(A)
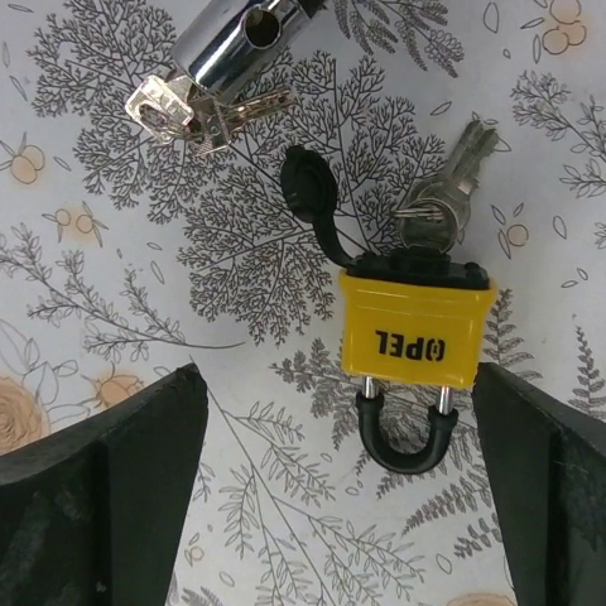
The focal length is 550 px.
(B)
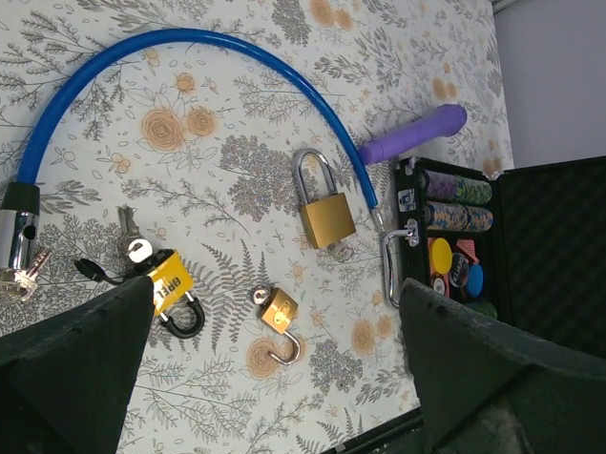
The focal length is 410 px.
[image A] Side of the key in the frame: right.
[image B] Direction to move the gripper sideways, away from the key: right.
